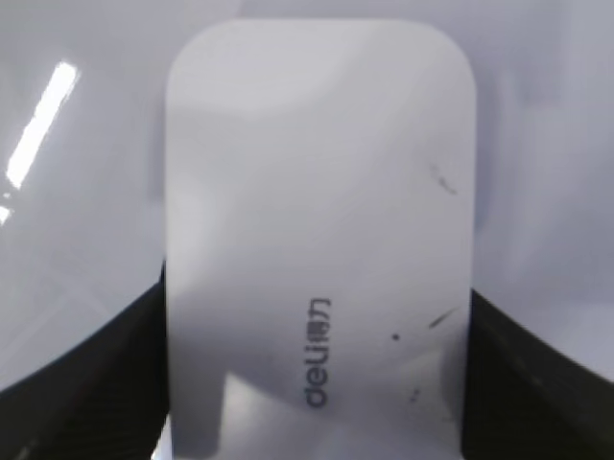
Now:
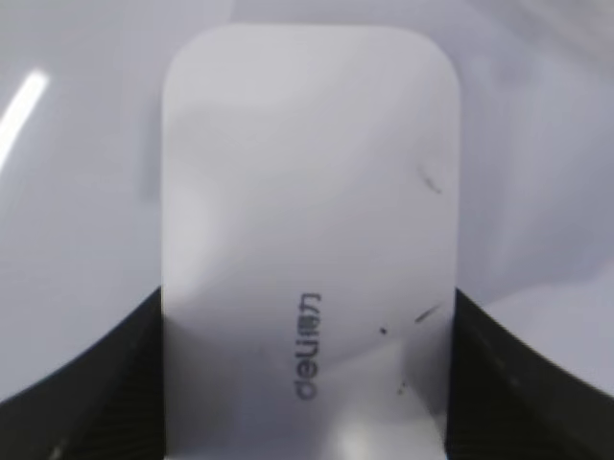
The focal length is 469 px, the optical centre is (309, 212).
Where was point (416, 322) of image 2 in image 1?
moved
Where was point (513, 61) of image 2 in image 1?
out of view
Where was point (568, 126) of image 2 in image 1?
out of view
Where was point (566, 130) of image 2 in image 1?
out of view
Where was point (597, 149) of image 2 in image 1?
out of view
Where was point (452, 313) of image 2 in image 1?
on the gripper
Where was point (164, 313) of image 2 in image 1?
on the gripper
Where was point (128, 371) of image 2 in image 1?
on the gripper
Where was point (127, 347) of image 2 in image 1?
on the gripper
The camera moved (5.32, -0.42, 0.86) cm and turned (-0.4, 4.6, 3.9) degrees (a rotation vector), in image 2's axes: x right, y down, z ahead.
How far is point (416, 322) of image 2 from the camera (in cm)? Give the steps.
Same point in image 1: it moved, so can't triangulate
Depth by eye ≈ 9.7 cm
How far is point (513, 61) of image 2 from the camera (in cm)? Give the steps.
Same point in image 1: out of view, so can't triangulate
Depth by eye ≈ 13.2 cm
